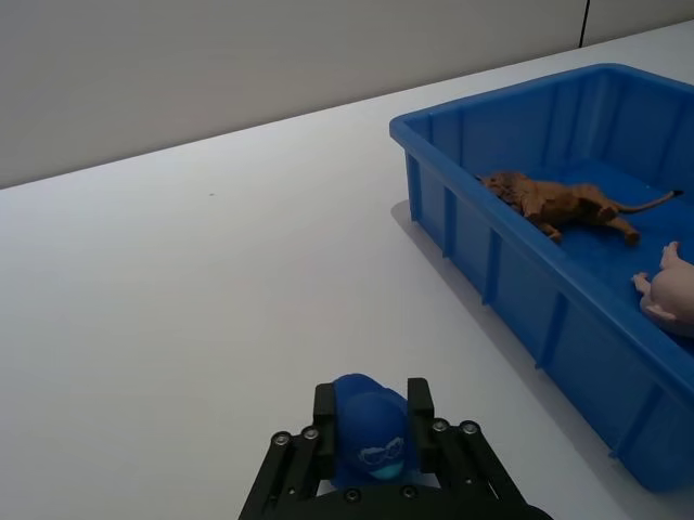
Query: Of pixel [240, 303] and pixel [290, 212], which lies nearer to the camera? Format: JSON
Result: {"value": "pixel [240, 303]"}
Query: Of pixel [170, 73] and the lion at [554, 196], which lies nearer to the camera? Format: JSON
Result: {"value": "lion at [554, 196]"}
Query: Of pixel [223, 176] and pixel [403, 457], which lies nearer to the camera? Format: JSON
Result: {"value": "pixel [403, 457]"}
Query: Of pixel [639, 196] and pixel [420, 447], which lies nearer to the camera? Format: JSON
Result: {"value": "pixel [420, 447]"}
